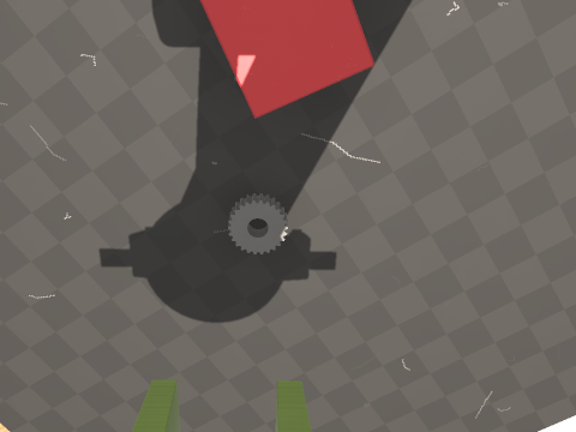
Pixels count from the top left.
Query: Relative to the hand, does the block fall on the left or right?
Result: Right.
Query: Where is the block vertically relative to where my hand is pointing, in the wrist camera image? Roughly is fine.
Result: 9 centimetres up.
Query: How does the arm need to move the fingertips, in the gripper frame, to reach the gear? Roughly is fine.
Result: 1 centimetre to the right, 0 centimetres up, 11 centimetres forward.
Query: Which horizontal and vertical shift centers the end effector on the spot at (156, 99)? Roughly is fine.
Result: 4 centimetres to the left, 7 centimetres up.
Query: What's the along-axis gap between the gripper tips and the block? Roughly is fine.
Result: 7 centimetres.
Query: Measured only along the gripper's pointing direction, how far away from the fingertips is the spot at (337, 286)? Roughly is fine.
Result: 12 centimetres.
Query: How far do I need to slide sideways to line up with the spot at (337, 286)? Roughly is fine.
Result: 5 centimetres to the right.
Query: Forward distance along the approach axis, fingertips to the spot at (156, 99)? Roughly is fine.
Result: 12 centimetres.
